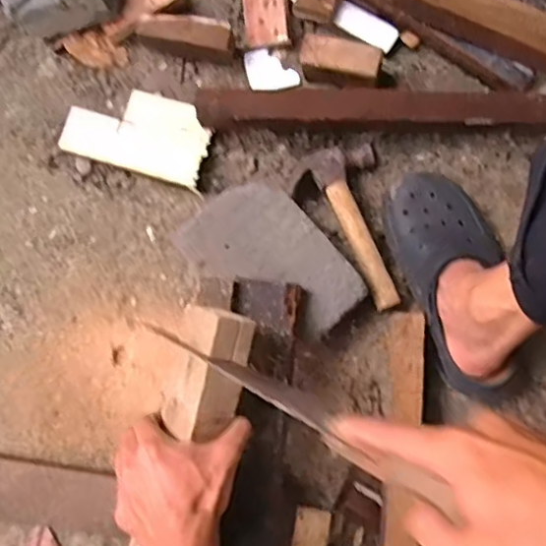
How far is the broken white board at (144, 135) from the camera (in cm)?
79.2
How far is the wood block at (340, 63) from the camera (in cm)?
77.0
